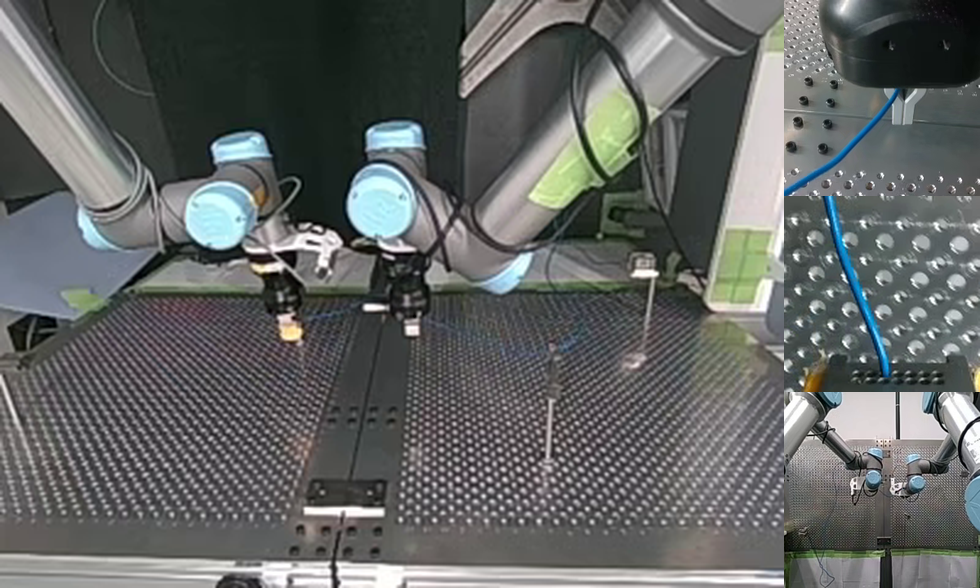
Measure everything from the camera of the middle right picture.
Determine the distance from the connector seen at (897, 391) to the spot at pixel (945, 336). Round it. Spell it out. Fourteen centimetres.
Determine the distance from the spot at pixel (857, 386) to the spot at pixel (929, 256). Round it. Spell it out. Thirteen centimetres.
Determine the distance from the spot at pixel (795, 298) to the spot at pixel (960, 212). Round it. Spell it out. Eleven centimetres.
Determine the distance from the spot at pixel (906, 249) to the spot at pixel (873, 205). Round it. Spell it out. Three centimetres.
At what distance from the camera does the connector seen at (897, 391) appear? Round it. Spell it out. Eleven centimetres.
Need depth of the spot at pixel (906, 249) from the camera. Round it. Spell it out. Twenty-four centimetres.
